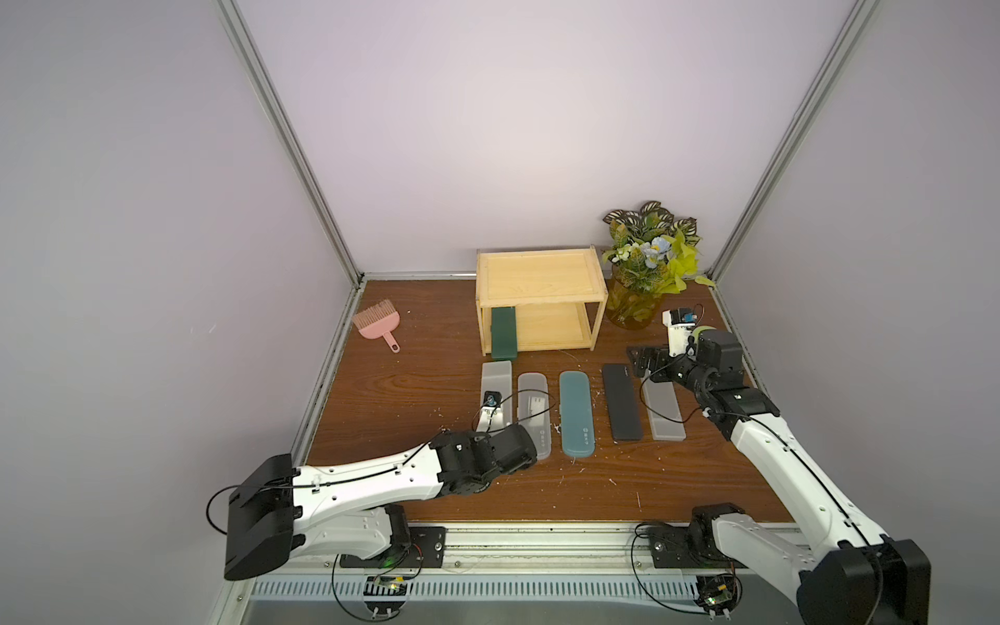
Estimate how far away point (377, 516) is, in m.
0.632
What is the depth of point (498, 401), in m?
0.708
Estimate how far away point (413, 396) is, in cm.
96.8
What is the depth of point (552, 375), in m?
0.993
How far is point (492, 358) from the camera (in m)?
0.995
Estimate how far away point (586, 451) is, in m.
0.864
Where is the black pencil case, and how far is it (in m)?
(625, 412), 0.925 m
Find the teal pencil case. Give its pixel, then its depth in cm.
(578, 435), 88.0 cm
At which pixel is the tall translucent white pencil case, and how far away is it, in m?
(666, 416), 0.701 m
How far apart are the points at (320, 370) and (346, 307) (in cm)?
23.6
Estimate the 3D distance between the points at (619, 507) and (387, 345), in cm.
71.4
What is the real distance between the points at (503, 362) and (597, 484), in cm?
34.3
